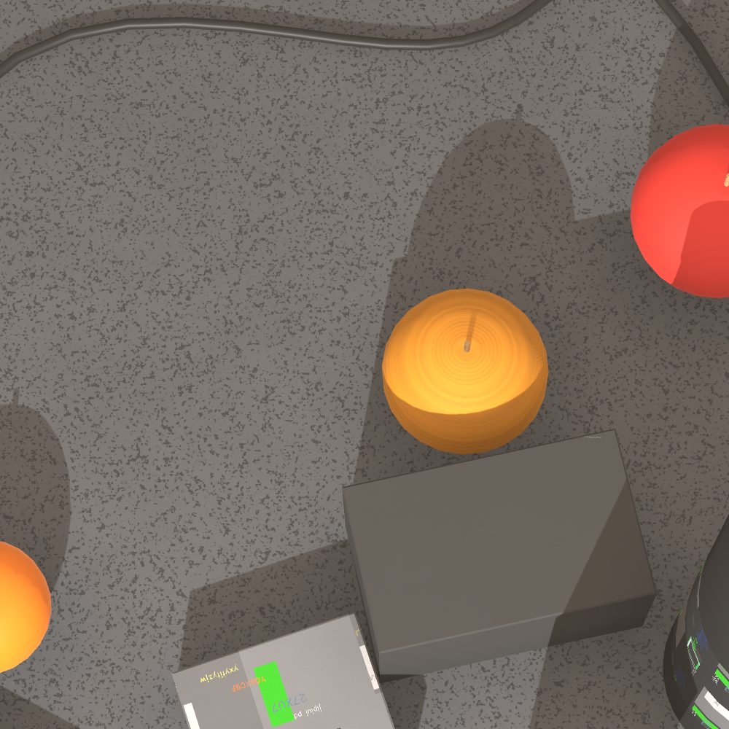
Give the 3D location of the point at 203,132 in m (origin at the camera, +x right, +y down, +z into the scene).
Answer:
(-0.077, -0.111, 1.301)

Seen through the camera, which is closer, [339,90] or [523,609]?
[523,609]

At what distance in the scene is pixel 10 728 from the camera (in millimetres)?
1222

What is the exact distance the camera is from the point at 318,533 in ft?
4.087

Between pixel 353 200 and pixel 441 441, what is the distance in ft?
0.466

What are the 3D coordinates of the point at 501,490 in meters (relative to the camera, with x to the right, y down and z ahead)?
(0.059, 0.054, 1.172)

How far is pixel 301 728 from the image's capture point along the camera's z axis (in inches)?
46.95

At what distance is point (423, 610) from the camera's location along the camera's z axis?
3.800 ft

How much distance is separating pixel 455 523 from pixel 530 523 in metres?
0.032

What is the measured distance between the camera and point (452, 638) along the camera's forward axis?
1156mm

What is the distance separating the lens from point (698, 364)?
126.6 centimetres

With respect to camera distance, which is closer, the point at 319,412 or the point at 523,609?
the point at 523,609

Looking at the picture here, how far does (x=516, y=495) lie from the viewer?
1.172 metres

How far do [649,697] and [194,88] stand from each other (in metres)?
0.361

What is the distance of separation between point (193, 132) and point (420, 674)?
0.925ft

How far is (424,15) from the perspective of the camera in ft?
4.320

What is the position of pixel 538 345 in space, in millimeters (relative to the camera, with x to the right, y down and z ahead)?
(77, -9, 1216)

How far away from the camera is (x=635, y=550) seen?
1.164 m

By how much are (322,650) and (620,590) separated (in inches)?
5.40

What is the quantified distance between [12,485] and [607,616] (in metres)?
0.281
